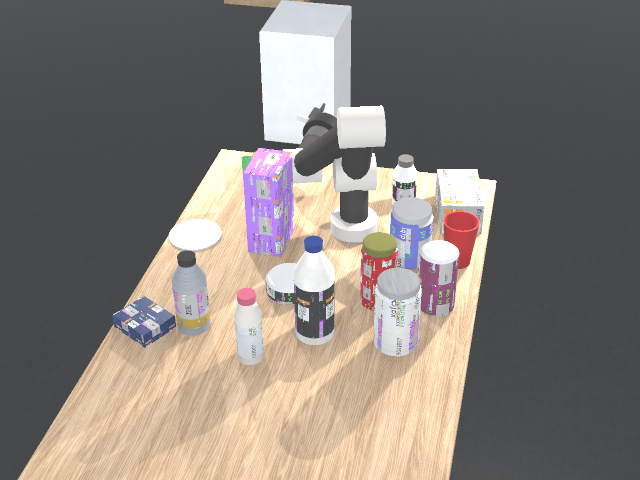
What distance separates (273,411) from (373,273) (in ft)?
0.976

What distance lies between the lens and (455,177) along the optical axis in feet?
6.250

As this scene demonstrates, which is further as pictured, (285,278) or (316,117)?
(316,117)

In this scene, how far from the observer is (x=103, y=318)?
275.8 centimetres

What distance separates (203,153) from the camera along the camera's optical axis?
3.498 metres

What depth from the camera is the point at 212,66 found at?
407.8 cm

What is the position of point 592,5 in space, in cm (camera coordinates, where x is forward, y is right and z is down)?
(457.2, 129.9, -111.8)

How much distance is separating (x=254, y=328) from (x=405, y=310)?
242 millimetres

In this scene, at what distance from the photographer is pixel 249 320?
1.516m

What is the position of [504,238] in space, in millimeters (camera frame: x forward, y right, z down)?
(3056, 588, -5)

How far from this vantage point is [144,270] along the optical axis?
293.8cm

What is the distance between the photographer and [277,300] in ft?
5.541

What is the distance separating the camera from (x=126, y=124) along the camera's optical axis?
3.678 meters

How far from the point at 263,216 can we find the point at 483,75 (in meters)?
2.444

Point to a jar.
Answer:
(375, 264)

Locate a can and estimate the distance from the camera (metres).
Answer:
[438,277], 1.609 metres

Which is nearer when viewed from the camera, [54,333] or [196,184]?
[54,333]

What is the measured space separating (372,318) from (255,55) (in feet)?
8.840

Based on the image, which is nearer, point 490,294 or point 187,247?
point 187,247
